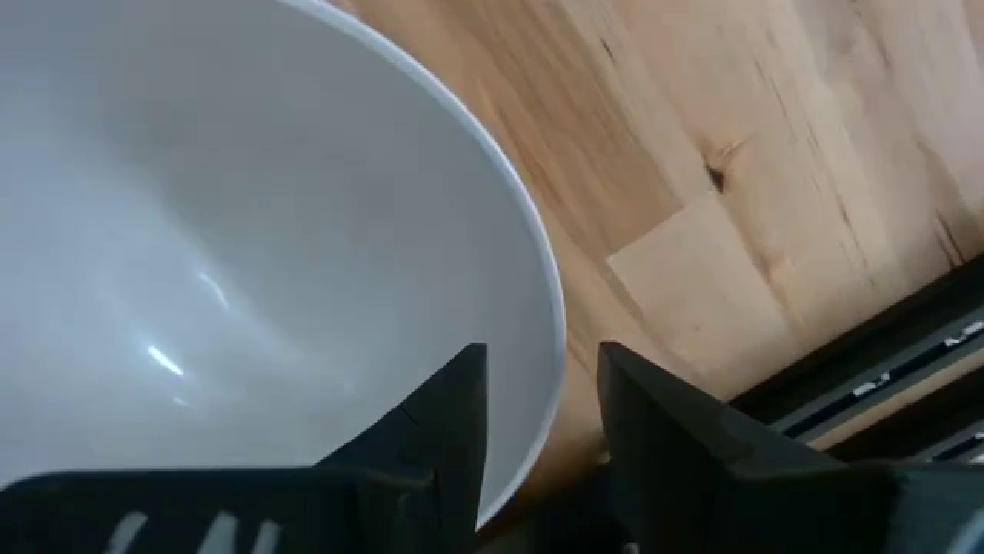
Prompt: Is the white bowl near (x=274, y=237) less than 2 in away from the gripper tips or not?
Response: No

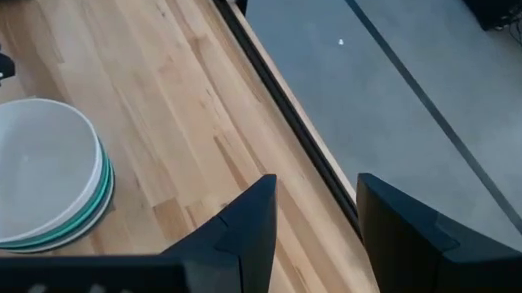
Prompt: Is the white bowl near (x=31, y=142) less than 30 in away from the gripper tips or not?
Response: Yes

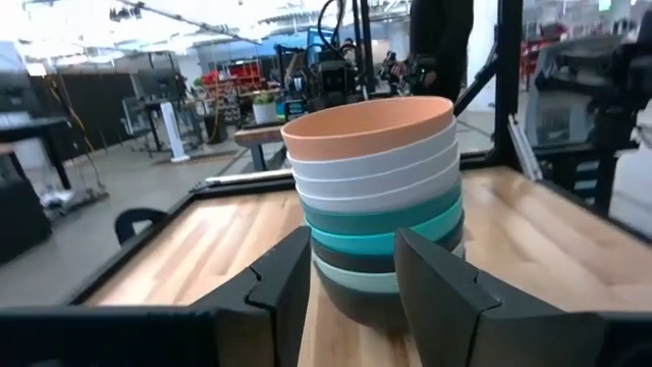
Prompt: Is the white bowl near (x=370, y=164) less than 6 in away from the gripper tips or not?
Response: Yes

